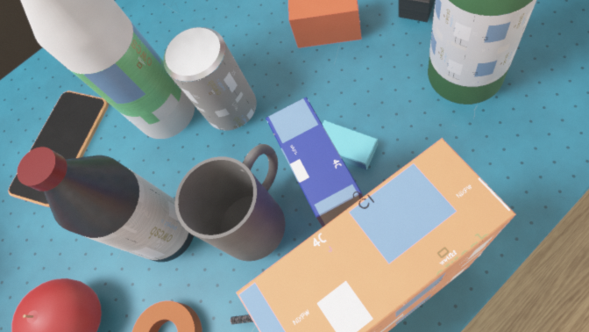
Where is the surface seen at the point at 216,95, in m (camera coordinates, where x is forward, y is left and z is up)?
(0.484, 0.083, 0.075)

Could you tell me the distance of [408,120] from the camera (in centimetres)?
51.9

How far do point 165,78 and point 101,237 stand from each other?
191 millimetres

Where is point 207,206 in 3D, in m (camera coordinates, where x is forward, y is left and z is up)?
(0.476, 0.089, -0.042)

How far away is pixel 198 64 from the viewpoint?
17.90 inches

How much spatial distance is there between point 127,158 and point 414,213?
411 mm

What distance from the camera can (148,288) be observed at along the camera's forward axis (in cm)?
51.1

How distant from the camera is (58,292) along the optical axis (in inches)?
18.12

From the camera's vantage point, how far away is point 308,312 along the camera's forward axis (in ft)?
0.893

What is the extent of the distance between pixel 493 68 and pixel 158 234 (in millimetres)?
372

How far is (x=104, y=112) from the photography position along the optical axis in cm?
60.8

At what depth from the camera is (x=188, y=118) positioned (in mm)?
572

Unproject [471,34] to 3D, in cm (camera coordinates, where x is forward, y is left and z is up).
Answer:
(39.9, -16.0, 11.9)

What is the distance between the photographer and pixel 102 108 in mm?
605

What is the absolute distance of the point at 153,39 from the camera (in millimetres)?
641
